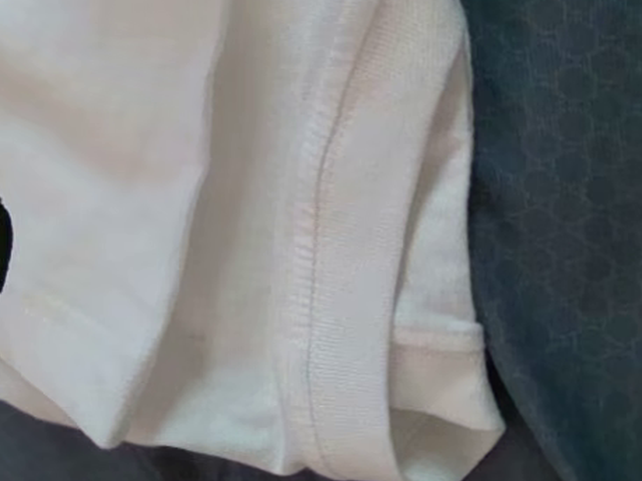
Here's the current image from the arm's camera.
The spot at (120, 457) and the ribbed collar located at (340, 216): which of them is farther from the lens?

The spot at (120, 457).

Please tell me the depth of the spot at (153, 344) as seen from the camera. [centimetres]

21.9cm.

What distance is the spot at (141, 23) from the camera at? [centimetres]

20.5cm.

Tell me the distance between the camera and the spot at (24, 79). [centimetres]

22.3cm.

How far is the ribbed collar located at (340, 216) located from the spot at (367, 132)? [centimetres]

2.0cm.

